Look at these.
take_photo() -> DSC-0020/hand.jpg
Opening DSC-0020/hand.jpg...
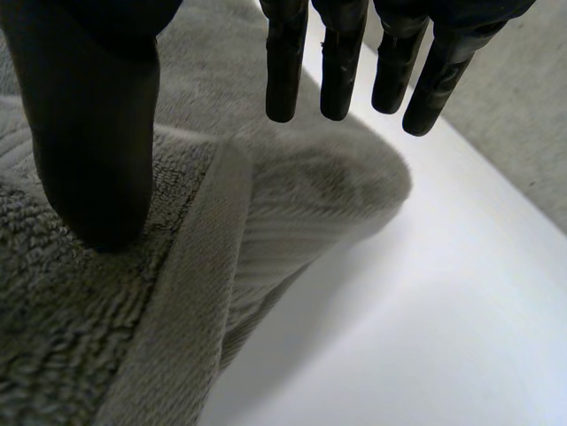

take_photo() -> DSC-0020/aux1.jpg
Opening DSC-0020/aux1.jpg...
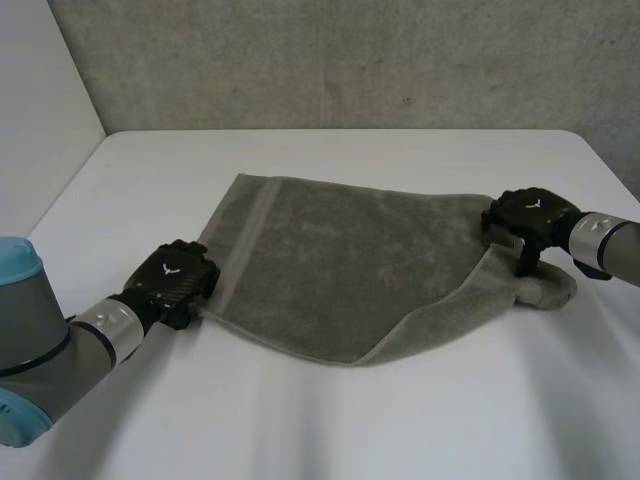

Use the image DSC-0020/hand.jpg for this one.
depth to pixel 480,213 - 39.5 centimeters
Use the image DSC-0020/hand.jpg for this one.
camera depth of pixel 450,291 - 29.9 centimeters
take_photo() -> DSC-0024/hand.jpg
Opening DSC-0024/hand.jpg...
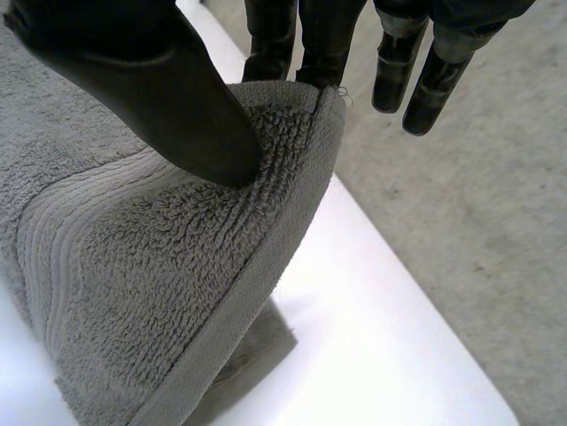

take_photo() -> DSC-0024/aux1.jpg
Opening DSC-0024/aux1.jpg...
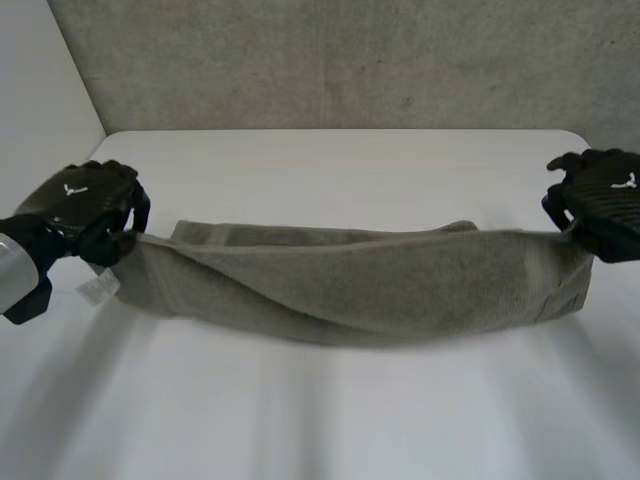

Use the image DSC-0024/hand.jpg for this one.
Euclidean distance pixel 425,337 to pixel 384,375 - 14.3 centimeters
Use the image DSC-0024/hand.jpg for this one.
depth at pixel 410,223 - 67.2 centimeters
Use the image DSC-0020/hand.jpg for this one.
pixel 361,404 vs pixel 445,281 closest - pixel 361,404
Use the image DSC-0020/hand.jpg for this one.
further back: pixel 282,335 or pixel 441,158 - pixel 441,158
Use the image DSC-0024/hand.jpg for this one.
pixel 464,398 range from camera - 52.8 centimeters
